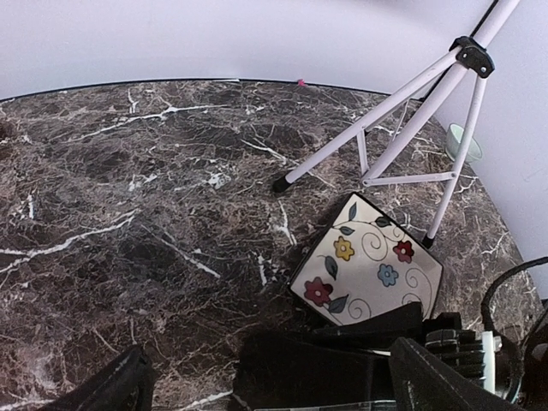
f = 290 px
**Question:** Give the sideways, vertical and forward/back distances from the fingertips to the tripod near x=467, y=55. Give it in m.
**Answer:** 0.218m to the right / 0.142m up / 0.229m forward

